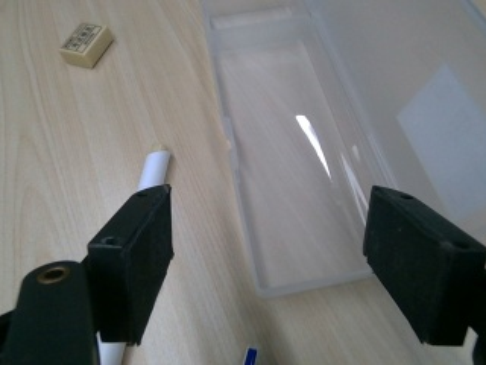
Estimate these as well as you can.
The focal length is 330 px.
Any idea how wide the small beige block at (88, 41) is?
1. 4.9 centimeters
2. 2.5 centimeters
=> 2
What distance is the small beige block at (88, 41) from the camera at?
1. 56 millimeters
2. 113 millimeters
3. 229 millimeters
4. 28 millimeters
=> 3
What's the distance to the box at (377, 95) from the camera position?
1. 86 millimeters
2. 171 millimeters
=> 2
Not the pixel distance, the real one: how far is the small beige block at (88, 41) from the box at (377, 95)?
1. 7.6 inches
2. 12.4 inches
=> 1
